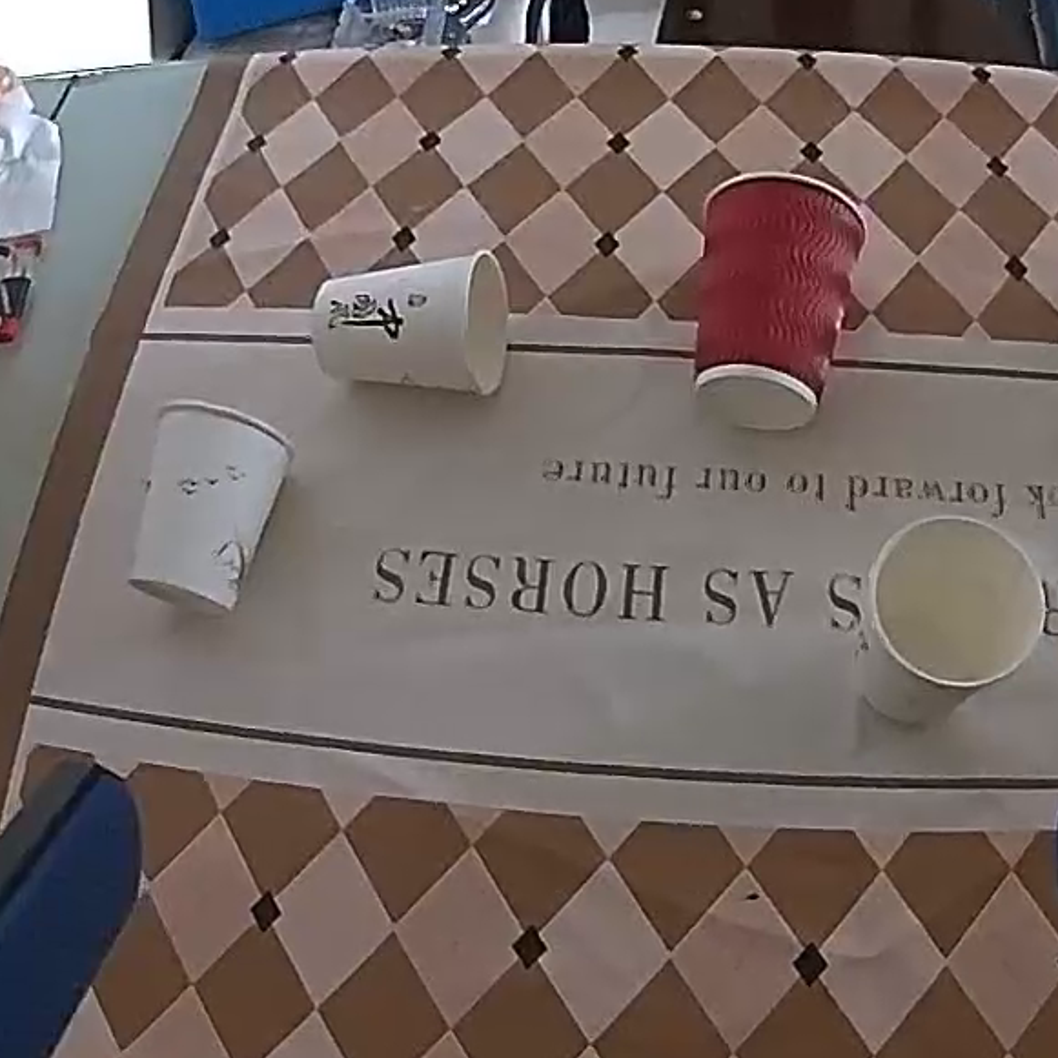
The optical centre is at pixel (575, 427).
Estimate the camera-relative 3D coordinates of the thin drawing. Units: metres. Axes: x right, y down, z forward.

(-0.175, 0.017, 0.511)

